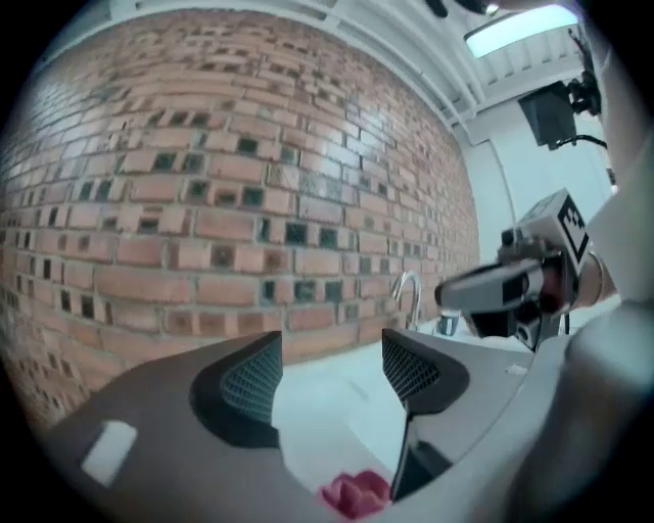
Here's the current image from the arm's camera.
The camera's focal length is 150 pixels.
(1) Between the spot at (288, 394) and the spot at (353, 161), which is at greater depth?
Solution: The spot at (353, 161).
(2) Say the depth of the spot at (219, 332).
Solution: 24.7 centimetres.
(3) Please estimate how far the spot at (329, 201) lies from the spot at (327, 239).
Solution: 9.6 centimetres.
